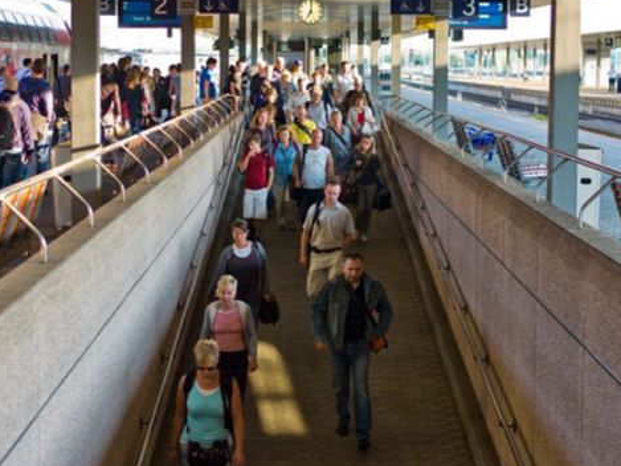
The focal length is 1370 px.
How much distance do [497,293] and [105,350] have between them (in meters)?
4.17

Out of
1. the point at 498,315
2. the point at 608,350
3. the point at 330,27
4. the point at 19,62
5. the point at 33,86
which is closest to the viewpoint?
the point at 608,350

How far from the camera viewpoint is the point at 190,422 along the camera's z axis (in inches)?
374

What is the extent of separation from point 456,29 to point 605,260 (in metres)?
36.7

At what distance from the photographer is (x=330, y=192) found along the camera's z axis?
13649 mm

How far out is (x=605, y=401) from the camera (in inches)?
320

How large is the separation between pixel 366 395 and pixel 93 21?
268 inches

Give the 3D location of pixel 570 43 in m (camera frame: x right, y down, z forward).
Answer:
(3.11, -2.28, 16.56)

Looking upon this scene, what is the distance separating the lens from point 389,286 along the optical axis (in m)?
17.7

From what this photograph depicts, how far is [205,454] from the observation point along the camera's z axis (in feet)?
31.2

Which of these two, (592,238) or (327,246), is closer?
(592,238)

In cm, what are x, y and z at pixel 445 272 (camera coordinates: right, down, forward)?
(159, 46, 1619)

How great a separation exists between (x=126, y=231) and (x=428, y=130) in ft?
40.8

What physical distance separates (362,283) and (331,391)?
277 cm

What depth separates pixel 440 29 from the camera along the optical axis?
30.4m

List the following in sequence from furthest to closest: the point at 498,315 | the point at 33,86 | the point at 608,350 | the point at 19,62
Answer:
the point at 19,62 > the point at 33,86 > the point at 498,315 > the point at 608,350

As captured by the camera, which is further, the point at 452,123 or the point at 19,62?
the point at 19,62

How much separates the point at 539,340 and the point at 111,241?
10.8 ft

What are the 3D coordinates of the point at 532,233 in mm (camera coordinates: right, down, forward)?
(1715, 5, 10639)

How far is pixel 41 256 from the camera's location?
802 cm

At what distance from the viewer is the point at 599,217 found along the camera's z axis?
10.2m

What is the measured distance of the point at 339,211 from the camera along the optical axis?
44.1 feet

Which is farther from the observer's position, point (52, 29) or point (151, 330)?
point (52, 29)
